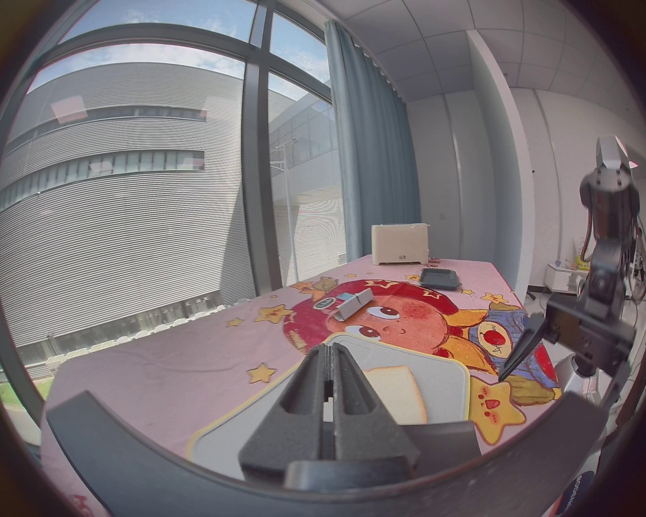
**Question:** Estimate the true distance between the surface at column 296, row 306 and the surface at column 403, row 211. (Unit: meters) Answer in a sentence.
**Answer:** The estimated distance from the surface at column 403, row 211 to the surface at column 296, row 306 is 1.833 meters.

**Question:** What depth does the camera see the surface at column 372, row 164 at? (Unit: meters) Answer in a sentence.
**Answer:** The camera is separated from the surface at column 372, row 164 by 1.023 meters.

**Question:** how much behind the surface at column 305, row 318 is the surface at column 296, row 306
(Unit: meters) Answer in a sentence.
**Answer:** Taking the surface at column 305, row 318 as the reference, the surface at column 296, row 306 is farther away by 0.053 meters.

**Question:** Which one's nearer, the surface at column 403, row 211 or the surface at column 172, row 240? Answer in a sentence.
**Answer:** For the surface at column 403, row 211 versus the surface at column 172, row 240, closer to the camera is the surface at column 172, row 240.

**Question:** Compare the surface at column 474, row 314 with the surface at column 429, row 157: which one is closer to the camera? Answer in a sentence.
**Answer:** Of the surface at column 474, row 314 and the surface at column 429, row 157, nearest the camera position is the surface at column 474, row 314.

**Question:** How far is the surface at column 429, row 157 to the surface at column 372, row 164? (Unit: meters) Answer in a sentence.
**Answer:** The surface at column 372, row 164 lies at a distance from the surface at column 429, row 157 of about 1.921 meters.

